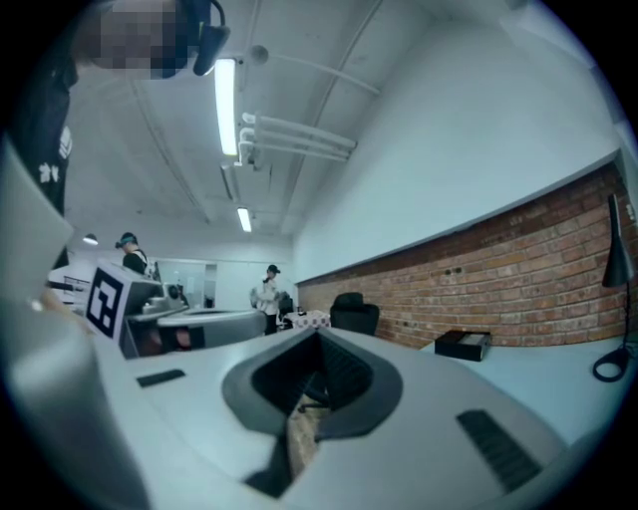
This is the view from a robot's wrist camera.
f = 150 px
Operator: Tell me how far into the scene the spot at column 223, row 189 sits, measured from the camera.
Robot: about 2.86 m
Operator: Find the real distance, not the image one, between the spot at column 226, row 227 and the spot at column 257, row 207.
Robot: about 1.68 m
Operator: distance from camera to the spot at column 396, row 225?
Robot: about 1.00 m
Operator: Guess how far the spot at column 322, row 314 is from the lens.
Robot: about 2.21 m
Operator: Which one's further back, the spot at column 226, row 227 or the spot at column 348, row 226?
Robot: the spot at column 226, row 227
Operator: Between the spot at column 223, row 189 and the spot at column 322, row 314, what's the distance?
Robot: about 3.29 m
